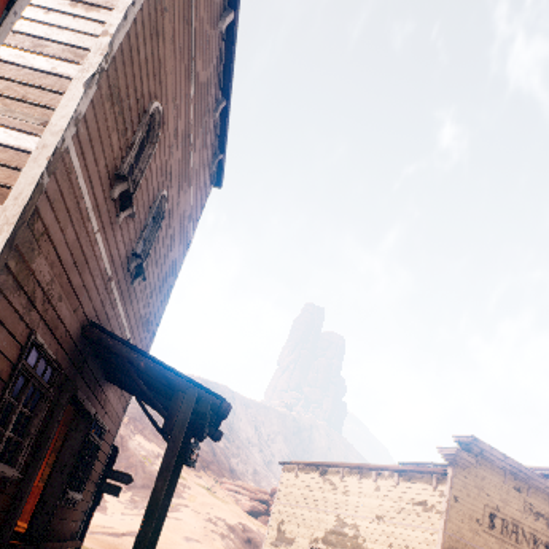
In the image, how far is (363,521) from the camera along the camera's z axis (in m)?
21.6

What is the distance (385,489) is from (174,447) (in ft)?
58.7

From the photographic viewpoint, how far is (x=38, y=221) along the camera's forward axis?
4868 mm

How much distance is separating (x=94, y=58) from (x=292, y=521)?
24.3 meters

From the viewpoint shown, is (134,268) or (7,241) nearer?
(7,241)

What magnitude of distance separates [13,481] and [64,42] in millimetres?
5147

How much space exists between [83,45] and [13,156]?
155cm

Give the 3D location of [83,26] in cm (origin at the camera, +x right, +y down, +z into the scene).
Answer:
(-209, -263, 561)

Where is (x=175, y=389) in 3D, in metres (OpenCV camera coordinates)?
(-1.36, 1.58, 6.69)

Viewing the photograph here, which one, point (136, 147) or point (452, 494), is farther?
point (452, 494)

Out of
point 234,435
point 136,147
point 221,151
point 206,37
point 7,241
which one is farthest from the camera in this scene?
point 234,435

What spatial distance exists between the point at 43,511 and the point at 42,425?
7.09 ft

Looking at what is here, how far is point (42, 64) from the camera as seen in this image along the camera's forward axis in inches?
208

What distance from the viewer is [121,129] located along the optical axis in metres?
6.52

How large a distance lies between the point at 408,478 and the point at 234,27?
18.0 m

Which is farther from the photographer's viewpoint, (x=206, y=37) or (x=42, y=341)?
(x=206, y=37)

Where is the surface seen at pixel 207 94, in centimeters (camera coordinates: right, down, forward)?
(-147, -363, 1101)

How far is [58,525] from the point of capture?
8200 mm

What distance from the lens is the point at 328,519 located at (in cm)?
2300

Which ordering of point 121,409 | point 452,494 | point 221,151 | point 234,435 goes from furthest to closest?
point 234,435, point 452,494, point 221,151, point 121,409

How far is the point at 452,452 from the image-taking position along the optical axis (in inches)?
789

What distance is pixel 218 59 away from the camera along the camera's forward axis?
11171 mm

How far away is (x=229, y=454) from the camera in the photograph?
6557cm
